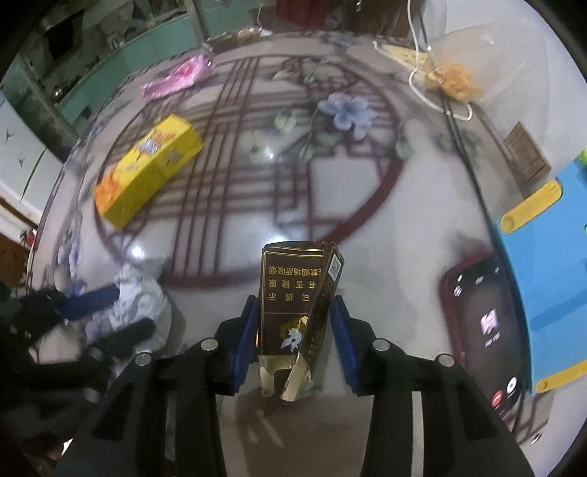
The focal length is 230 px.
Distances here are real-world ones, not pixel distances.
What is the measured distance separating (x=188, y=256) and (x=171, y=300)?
41mm

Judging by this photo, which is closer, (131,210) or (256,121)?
(131,210)

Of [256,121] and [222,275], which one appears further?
[256,121]

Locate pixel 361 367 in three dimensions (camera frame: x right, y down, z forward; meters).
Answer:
(0.024, 0.043, 0.069)

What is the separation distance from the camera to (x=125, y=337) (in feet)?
0.319

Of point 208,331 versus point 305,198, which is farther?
point 305,198

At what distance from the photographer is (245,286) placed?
16.8 cm

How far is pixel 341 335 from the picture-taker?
0.296 ft

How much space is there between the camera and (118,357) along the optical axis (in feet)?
0.280

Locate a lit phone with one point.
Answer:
(484, 330)

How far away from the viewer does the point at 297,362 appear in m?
0.110

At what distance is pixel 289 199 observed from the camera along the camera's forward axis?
0.192m

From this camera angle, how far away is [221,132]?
0.762ft

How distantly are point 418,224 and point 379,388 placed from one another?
0.157 meters

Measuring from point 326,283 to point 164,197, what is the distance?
0.190m

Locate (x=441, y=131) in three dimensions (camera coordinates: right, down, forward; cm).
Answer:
(19.2, -15.0, 21.9)

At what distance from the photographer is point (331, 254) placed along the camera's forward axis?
0.121m
